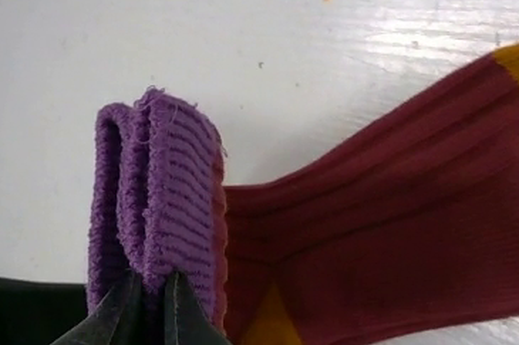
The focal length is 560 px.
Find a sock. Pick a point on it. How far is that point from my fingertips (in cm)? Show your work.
Where the fingertips would meet: at (156, 283), depth ≈ 14.9 cm
Sock: at (467, 209), depth ≈ 18.8 cm
Forward = object depth − fingertip depth = 18.8 − 14.9 = 3.9 cm
Right of the fingertips ≈ 10.4 cm
Down from the fingertips ≈ -2.0 cm
Total distance = √(forward² + right² + down²) = √(3.9² + 10.4² + (-2.0)²) = 11.3 cm
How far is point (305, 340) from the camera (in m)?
0.237
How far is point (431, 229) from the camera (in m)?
0.197
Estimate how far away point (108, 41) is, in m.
0.374
